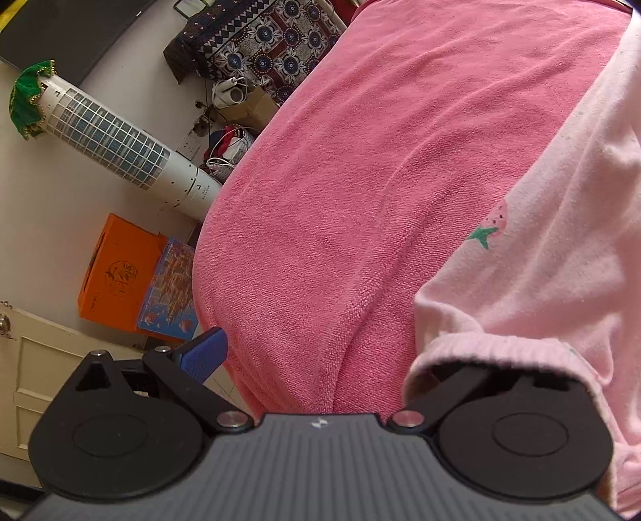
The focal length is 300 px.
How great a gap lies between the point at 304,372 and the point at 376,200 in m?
0.117

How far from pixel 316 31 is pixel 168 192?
1.002 meters

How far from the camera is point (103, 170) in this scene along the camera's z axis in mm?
920

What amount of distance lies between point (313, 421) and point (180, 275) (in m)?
1.158

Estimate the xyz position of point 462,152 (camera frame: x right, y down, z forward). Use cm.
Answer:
(8.7, -6.6, 16.2)

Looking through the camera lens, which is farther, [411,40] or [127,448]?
[411,40]

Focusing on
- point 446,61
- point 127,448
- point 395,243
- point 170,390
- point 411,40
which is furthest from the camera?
point 411,40

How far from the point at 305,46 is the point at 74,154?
3.599ft

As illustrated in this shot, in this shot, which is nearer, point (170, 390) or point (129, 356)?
point (170, 390)

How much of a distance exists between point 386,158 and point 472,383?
6.55 inches

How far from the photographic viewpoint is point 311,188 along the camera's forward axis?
8.76 inches

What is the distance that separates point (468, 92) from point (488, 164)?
0.076 metres

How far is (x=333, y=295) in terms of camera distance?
0.596 feet

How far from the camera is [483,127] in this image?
0.526 feet

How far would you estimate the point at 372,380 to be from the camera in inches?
5.70

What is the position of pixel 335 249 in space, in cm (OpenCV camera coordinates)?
(0.9, -0.7, 19.4)

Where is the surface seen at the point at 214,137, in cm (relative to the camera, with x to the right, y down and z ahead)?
(-44.4, -50.7, 110.7)

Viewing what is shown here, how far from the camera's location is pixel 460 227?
0.148m

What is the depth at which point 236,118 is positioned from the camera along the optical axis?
1099 mm

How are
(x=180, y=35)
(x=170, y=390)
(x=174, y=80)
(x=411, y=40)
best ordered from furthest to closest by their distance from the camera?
(x=174, y=80) > (x=180, y=35) > (x=411, y=40) > (x=170, y=390)

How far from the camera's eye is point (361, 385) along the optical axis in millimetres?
147

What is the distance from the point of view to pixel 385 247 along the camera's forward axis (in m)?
0.167
